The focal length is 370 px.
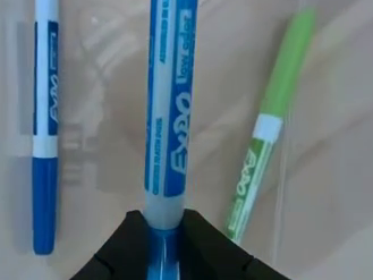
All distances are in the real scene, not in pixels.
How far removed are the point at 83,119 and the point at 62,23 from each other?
0.04m

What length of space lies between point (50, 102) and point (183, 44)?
9.8 cm

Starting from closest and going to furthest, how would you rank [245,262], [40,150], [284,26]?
1. [245,262]
2. [40,150]
3. [284,26]

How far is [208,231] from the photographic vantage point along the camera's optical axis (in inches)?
3.56

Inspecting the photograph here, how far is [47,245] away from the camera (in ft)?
0.54

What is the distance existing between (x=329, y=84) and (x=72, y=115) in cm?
12.4

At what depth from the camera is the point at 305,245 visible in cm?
19.6

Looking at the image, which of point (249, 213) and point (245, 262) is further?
point (249, 213)

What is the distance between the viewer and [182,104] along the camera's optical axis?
87mm

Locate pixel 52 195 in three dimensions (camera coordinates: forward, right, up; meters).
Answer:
(0.165, -0.063, -0.026)

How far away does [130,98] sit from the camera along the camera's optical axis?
0.574 ft

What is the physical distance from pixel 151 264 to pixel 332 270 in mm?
139

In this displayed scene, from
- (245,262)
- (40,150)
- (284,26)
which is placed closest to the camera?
(245,262)

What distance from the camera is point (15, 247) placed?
0.17m

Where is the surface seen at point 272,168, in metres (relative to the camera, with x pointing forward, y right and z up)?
(0.189, 0.041, -0.014)

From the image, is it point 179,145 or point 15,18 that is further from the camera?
point 15,18

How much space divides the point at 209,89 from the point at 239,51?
2.2cm

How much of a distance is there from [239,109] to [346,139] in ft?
0.18

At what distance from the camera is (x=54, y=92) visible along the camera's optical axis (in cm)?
16.1

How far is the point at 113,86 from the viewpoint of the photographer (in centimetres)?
17.4

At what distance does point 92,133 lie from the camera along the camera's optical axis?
0.571ft

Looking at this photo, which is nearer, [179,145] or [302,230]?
[179,145]

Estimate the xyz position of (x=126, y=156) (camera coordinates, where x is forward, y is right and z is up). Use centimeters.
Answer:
(17.8, -3.0, -0.8)
